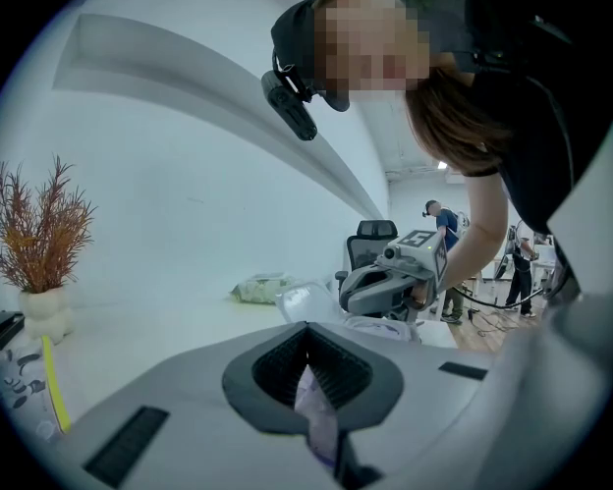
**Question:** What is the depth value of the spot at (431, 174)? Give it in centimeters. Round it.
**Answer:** Around 368 cm.

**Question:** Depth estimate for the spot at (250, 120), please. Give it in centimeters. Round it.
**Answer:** Around 52 cm.

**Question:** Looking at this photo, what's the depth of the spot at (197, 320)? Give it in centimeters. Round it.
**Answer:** Around 25 cm.

